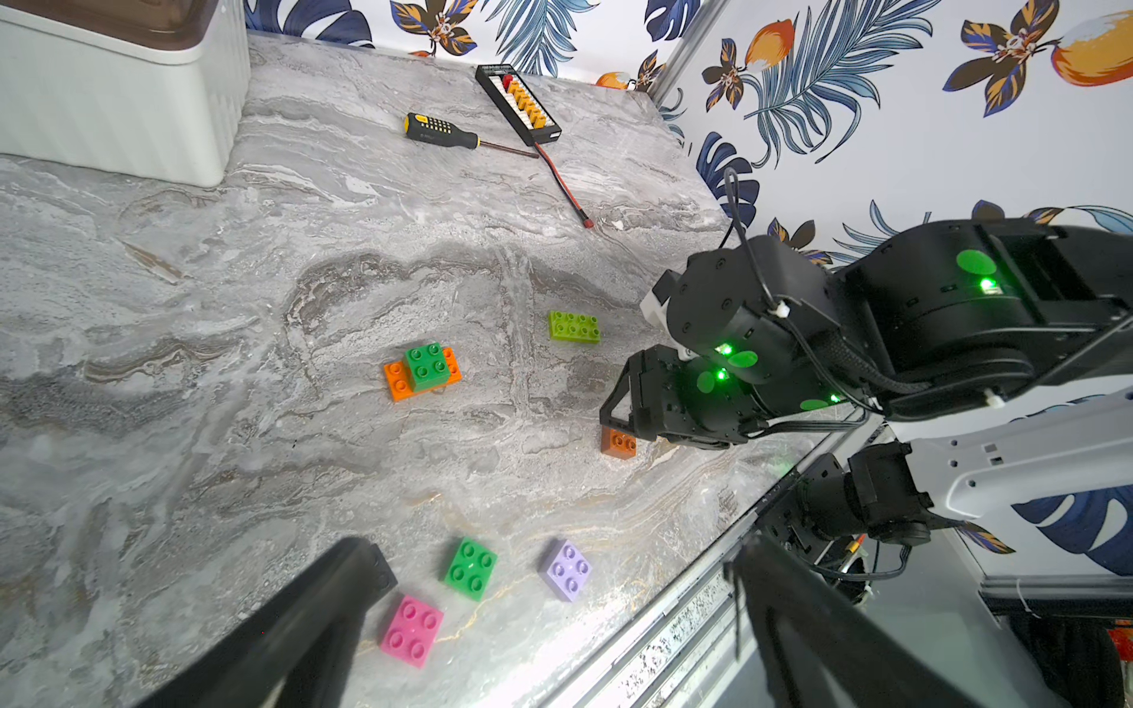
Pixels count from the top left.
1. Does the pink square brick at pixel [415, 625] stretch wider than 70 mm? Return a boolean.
False
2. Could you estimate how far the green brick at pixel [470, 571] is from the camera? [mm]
305 mm.
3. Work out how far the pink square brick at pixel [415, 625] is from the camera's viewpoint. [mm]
277 mm.
